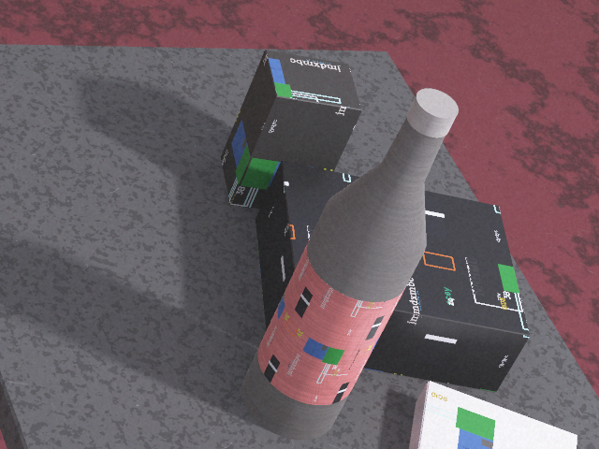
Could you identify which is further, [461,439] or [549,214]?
[549,214]

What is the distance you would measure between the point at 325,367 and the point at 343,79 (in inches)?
11.65

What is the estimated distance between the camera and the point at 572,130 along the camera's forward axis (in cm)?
357.8

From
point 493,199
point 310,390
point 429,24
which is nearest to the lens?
point 310,390

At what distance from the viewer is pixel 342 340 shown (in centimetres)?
133.2

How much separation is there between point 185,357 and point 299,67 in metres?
0.268

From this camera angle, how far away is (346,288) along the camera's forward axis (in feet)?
4.268

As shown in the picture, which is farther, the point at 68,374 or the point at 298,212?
the point at 298,212

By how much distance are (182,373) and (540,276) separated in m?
1.874

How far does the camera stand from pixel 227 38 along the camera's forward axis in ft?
11.210

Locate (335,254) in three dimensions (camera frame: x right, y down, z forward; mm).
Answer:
(25, 21, 1292)

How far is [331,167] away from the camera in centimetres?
156.1

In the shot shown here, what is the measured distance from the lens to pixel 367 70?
5.854ft

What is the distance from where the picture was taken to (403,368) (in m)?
1.484

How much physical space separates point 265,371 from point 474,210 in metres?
0.279

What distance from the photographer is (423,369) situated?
1.488m

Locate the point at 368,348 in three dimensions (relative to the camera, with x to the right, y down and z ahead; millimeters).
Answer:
(49, 89, 1353)
